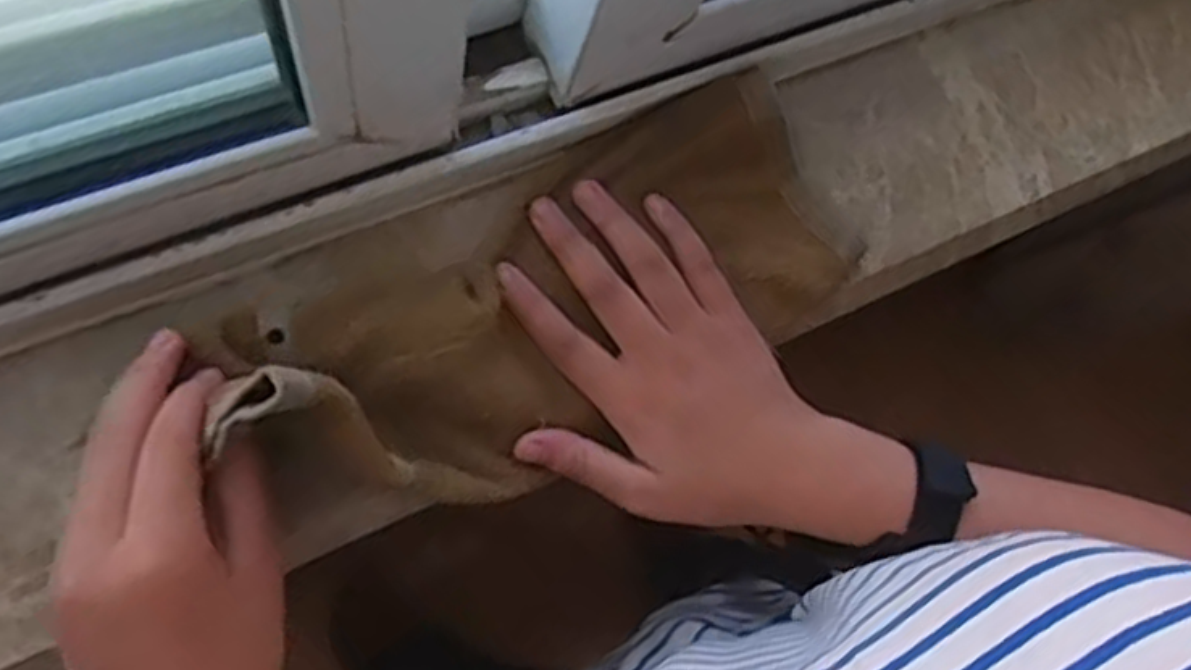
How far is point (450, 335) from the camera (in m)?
0.380
